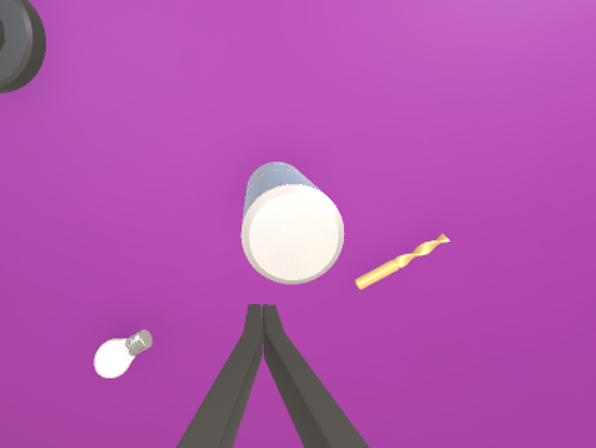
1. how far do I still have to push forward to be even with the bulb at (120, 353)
Approximately 5.0 inches
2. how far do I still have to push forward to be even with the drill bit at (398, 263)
Approximately 5.6 inches
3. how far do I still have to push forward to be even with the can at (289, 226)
Approximately 0.7 inches
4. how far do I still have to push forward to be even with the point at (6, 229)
Approximately 6.1 inches
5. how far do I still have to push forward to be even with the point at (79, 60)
Approximately 6.1 inches
